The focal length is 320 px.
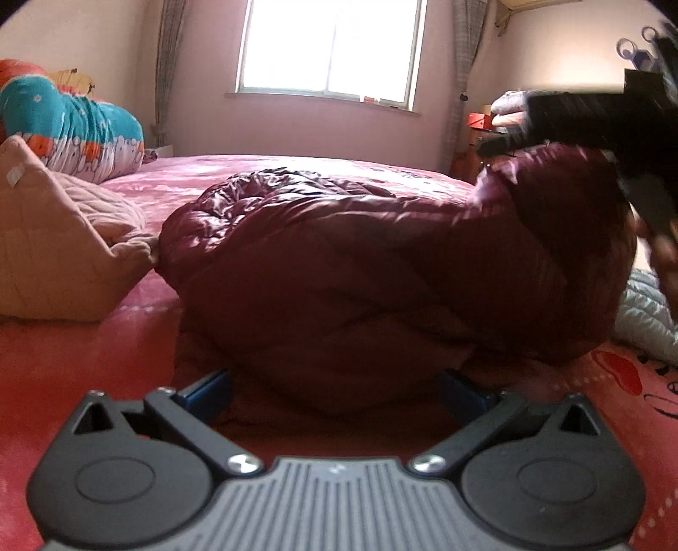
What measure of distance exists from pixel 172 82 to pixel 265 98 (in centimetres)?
73.7

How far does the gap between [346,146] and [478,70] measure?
126.8 cm

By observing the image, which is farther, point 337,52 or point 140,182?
point 337,52

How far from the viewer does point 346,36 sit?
5.794 feet

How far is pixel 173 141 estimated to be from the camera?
1915 mm

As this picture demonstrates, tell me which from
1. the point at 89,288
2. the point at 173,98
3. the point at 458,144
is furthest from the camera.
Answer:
the point at 458,144

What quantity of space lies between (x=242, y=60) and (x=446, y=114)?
159.3cm

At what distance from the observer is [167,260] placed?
0.229 metres

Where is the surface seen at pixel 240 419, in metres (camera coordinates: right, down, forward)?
(-0.058, 0.072, 0.175)

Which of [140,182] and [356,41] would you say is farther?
[356,41]

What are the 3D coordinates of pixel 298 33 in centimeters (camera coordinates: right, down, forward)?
(-28.4, -194.6, 171.6)

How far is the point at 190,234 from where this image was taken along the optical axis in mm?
214

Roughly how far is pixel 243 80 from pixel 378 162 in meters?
1.217

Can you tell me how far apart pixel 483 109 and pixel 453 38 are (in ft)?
2.319

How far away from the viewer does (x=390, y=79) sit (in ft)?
6.501

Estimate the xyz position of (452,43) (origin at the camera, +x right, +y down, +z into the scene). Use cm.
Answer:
(89.6, -198.9, 176.5)

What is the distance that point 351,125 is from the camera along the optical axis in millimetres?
2104

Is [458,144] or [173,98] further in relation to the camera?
[458,144]

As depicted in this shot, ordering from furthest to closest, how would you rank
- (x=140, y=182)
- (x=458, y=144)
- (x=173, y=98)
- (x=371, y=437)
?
(x=458, y=144) > (x=173, y=98) > (x=140, y=182) > (x=371, y=437)

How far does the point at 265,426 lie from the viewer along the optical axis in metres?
0.178

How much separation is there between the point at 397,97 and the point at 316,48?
72.7cm

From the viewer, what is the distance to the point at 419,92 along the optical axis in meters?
1.994

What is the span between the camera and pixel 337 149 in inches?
85.93
